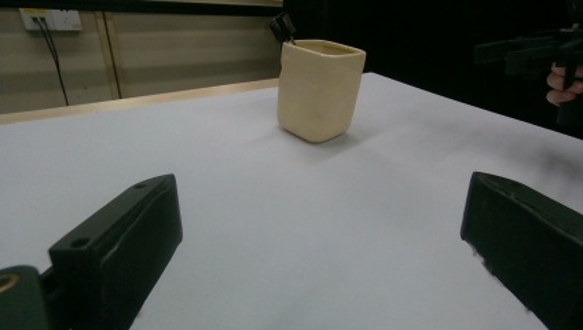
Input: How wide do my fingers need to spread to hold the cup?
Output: approx. 9.6 cm
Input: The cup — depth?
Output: approx. 32.4 cm
